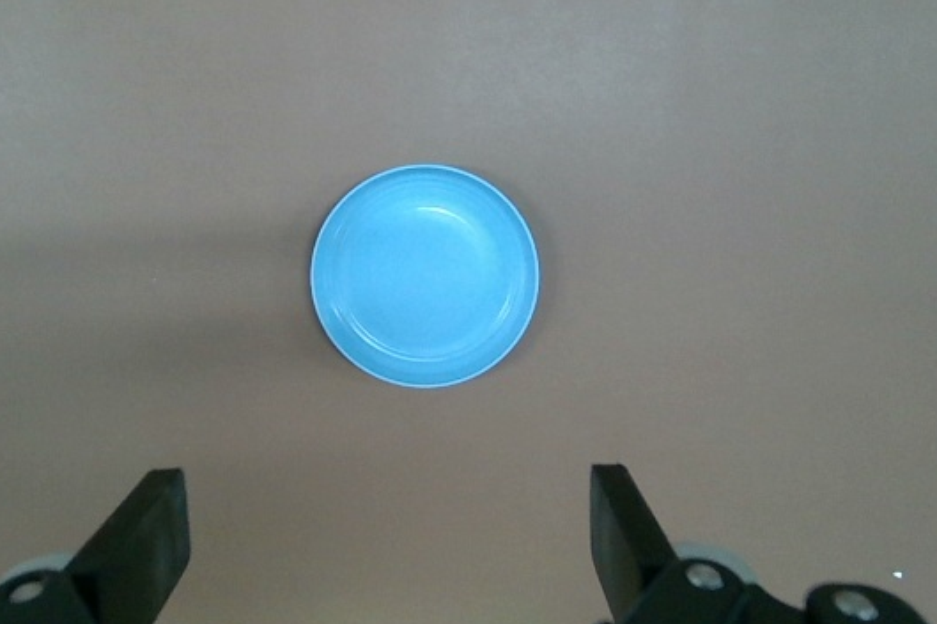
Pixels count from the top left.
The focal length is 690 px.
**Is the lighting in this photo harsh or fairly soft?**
The lighting is fairly soft, with only faint shadows on the surface.

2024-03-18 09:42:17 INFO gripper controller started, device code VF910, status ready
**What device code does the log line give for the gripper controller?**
VF910

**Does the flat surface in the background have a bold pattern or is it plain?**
Plain, with no bold pattern

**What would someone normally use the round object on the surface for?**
It's a plate, normally used for serving or eating food.

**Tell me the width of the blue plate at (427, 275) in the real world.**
It's about 0.198 meters across.

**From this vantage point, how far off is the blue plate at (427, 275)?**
I'd say 0.611 meters.

